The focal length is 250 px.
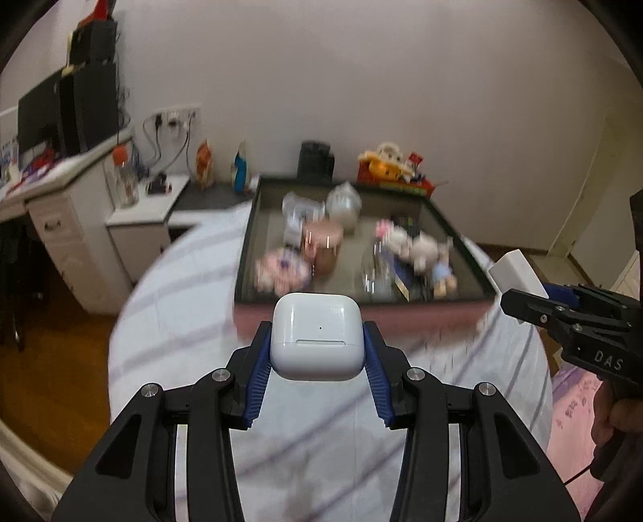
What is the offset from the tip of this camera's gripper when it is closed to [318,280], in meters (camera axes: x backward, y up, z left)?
(-0.154, 0.016, -0.004)

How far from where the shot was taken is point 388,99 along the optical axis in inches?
37.39

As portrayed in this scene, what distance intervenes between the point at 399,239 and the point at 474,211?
1.583 meters

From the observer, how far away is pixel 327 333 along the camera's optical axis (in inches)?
4.09

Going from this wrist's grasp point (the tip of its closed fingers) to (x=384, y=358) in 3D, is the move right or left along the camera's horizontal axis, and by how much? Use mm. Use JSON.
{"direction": "right", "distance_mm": 26}

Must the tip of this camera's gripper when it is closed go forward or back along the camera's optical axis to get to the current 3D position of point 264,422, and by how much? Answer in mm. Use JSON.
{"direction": "forward", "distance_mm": 34}

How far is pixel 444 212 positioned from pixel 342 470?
1.637 metres

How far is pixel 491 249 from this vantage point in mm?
1783

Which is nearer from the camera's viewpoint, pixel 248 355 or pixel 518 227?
pixel 248 355

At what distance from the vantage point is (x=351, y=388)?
7.79 inches

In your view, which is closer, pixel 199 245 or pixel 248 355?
pixel 248 355

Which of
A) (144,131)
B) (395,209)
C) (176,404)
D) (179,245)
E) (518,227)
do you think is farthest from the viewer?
(518,227)

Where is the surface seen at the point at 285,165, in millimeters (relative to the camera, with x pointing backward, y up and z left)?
(-1128, 475, 145)

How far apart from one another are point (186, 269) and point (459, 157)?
150.1 centimetres

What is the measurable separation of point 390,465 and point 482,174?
1699mm

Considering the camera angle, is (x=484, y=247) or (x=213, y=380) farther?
(x=484, y=247)

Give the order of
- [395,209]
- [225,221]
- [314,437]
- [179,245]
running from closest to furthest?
1. [314,437]
2. [179,245]
3. [225,221]
4. [395,209]

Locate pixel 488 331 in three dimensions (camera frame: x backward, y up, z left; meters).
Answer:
(-0.258, -0.088, -0.225)

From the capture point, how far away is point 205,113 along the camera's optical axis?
2.888ft

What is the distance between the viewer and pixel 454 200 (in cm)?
140.4

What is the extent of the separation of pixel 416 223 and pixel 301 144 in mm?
800

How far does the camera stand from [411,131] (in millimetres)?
1071

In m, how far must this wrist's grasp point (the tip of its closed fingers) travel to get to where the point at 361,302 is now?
0.082

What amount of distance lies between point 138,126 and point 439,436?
136.5 cm

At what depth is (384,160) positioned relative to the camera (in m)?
0.930

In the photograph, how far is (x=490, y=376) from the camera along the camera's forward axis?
209 mm

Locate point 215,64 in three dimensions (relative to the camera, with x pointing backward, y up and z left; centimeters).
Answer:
(-73.1, 85.0, 42.5)
